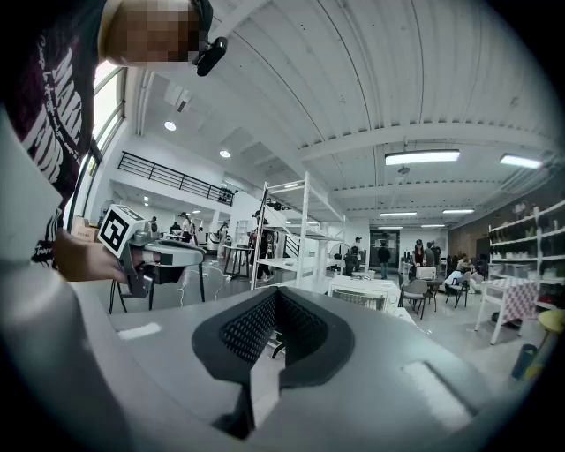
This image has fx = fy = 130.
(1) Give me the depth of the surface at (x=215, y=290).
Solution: 2.06 metres
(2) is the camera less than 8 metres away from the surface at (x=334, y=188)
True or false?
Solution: true
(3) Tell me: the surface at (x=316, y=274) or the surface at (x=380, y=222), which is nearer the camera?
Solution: the surface at (x=316, y=274)
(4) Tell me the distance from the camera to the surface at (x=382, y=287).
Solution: 0.62 metres
